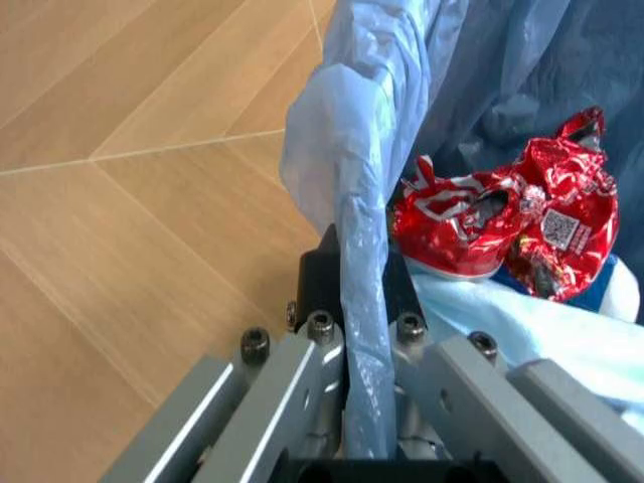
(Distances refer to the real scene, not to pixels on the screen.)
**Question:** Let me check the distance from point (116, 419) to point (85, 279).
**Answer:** 6.0 inches.

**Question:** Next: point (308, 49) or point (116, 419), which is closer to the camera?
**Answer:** Point (116, 419).

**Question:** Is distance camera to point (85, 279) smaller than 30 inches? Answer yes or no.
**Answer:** Yes.

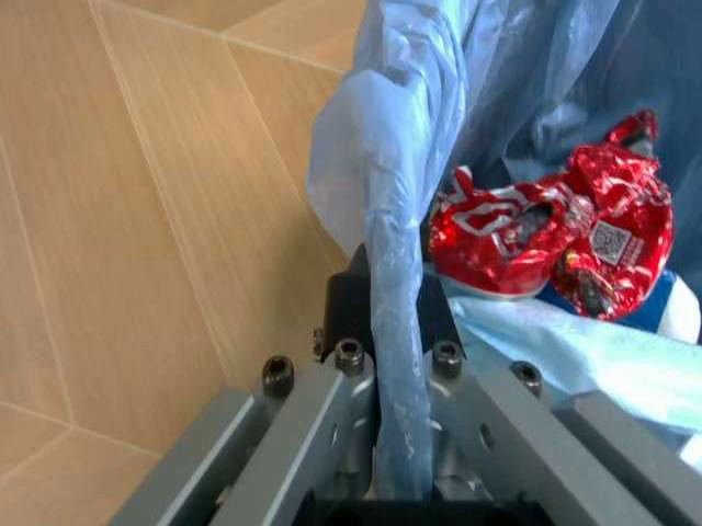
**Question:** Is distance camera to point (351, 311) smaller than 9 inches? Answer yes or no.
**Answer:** Yes.

